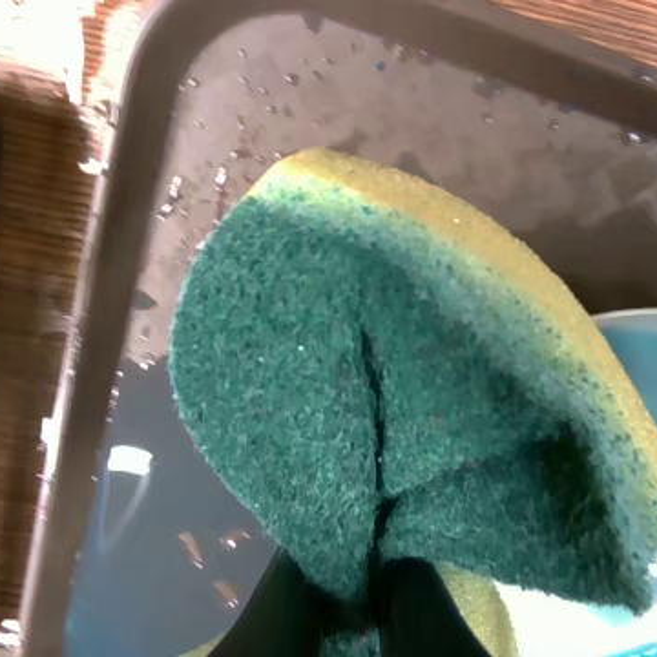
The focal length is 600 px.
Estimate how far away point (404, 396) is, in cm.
7.6
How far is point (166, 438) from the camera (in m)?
0.205
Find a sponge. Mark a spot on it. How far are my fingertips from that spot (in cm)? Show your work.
Where the fingertips would meet: pixel (349, 540), depth ≈ 9.5 cm
Sponge: pixel (413, 411), depth ≈ 7.6 cm
Forward = object depth - fingertip depth = 7.6 - 9.5 = -1.9 cm
Right of the fingertips ≈ 0.8 cm
Down from the fingertips ≈ -2.3 cm
Distance = √(forward² + right² + down²) = √((-1.9)² + 0.8² + (-2.3)²) = 3.1 cm
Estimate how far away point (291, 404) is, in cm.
7.6
